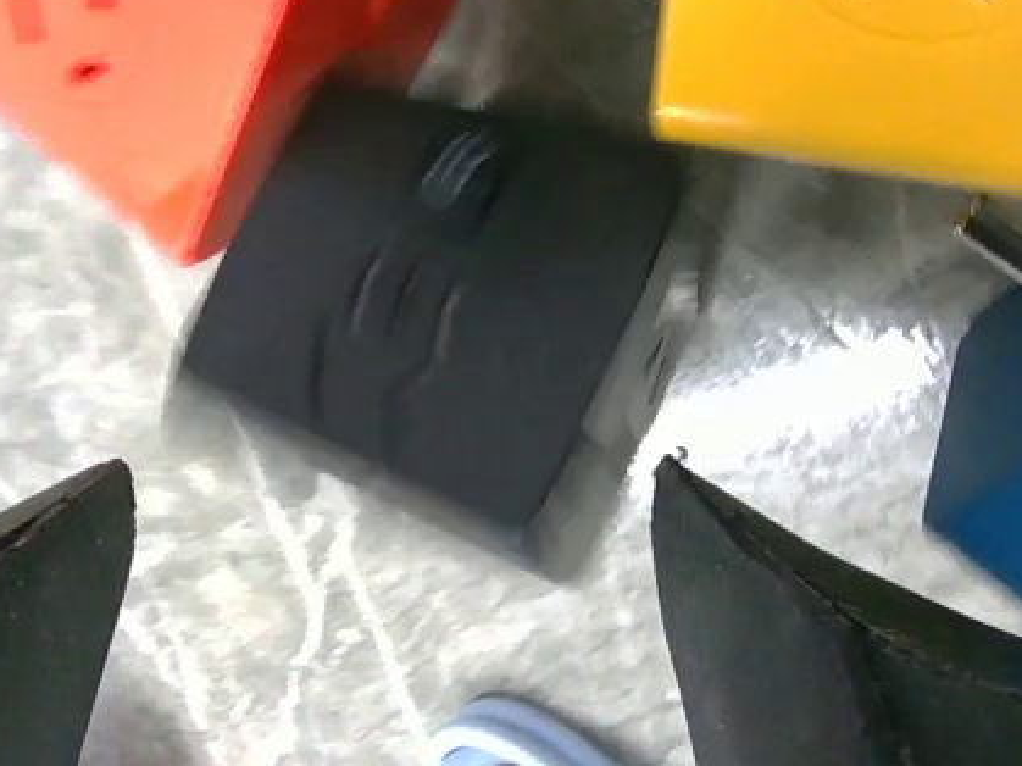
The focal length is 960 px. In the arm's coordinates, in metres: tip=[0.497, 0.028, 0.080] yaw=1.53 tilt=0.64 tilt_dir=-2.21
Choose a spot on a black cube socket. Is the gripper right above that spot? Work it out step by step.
Black cube socket: at (454, 291)
Going straight down, the gripper lands at: (562, 326)
Error right in the image ≈ 0.008 m (measured parallel to the ground, though from here the point appears left of the landing spot)
Error up in the image ≈ 0.033 m
Image right, in the arm's axes = (cos(yaw), sin(yaw)) = (cos(1.53), sin(1.53)) = (0.041, 0.999)
Image up, in the arm's axes = (-sin(yaw), cos(yaw)) = (-0.999, 0.041)
Move = error right · image right + error up · image up = 0.008 · (0.041, 0.999) + 0.033 · (-0.999, 0.041) = (-0.033, 0.009) m
New position = tip + move = (0.497, 0.028) + (-0.033, 0.009) = (0.464, 0.037) m
Length of the move = √((-0.033)² + 0.009²) = 0.034 m
Lined up (within 0.02 m)? 0.034 ≥ 0.02, so no
